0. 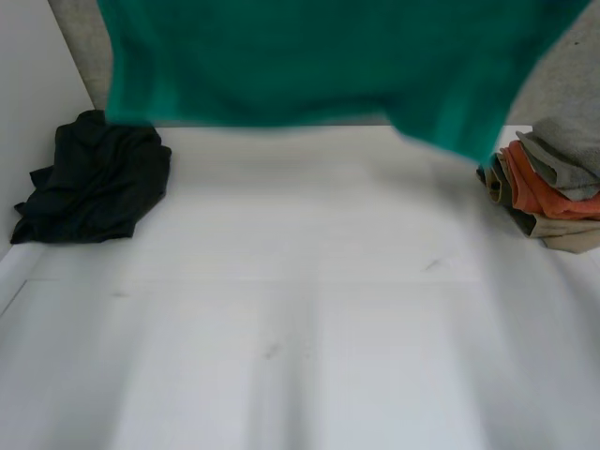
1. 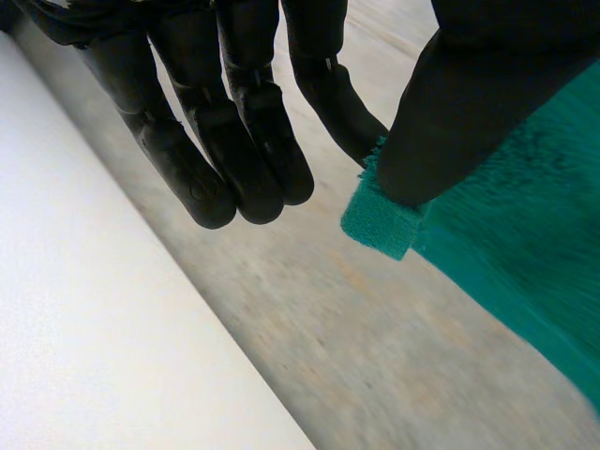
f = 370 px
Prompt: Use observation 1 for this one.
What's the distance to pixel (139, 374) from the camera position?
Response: Approximately 46.1 centimetres.

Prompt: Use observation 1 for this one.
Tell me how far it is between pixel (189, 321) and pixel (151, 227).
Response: Approximately 21.3 centimetres.

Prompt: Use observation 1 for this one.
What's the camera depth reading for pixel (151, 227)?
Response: Approximately 69.1 centimetres.

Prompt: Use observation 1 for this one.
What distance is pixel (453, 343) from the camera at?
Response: Approximately 50.0 centimetres.

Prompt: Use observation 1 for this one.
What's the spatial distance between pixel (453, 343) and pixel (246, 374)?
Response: Approximately 31.3 centimetres.

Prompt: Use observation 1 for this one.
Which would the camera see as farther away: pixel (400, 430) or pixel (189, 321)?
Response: Pixel (189, 321).

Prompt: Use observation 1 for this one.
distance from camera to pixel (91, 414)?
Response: Approximately 39.1 centimetres.

